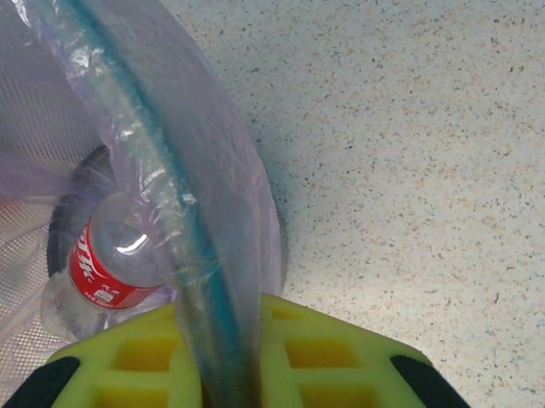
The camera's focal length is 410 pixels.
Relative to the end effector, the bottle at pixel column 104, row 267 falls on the left.
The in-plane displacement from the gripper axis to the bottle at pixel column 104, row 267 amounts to 68 mm to the left and 76 mm down.
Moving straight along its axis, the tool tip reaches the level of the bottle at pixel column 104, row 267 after 103 mm.
